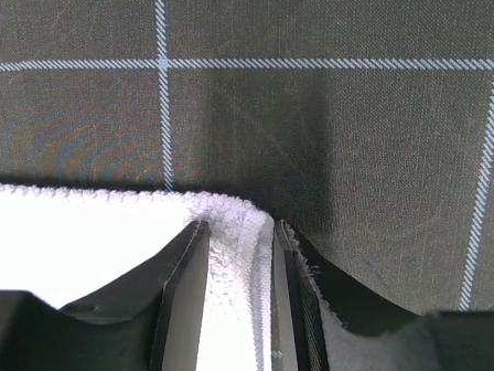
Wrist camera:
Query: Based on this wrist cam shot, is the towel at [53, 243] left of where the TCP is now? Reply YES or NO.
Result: YES.
